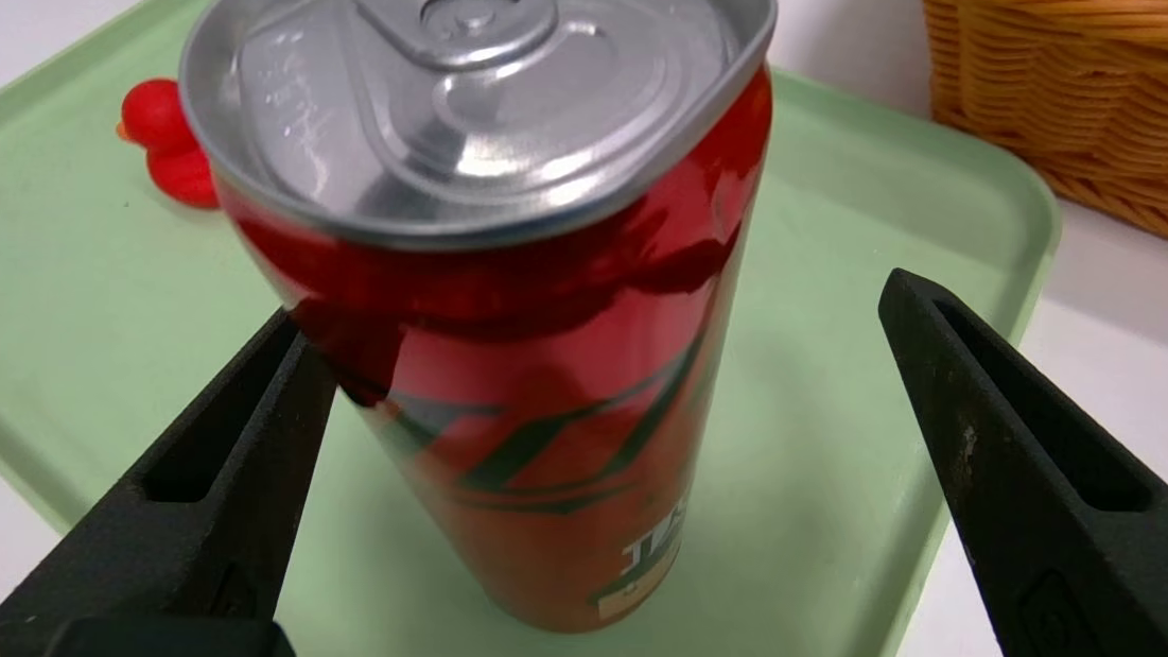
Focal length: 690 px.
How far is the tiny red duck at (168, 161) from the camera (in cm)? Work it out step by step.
True size ≈ 4.1 cm
Opposite edges: (138, 85), (185, 203)
Apparent size = sqrt((185 - 138)^2 + (203 - 85)^2) = 127 px
Depth = focal length * true size / apparent size = 690 * 4.1 / 127 = 22.3 cm
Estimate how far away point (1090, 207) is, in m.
0.24
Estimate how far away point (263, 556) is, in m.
0.08
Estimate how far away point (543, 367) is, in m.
0.07
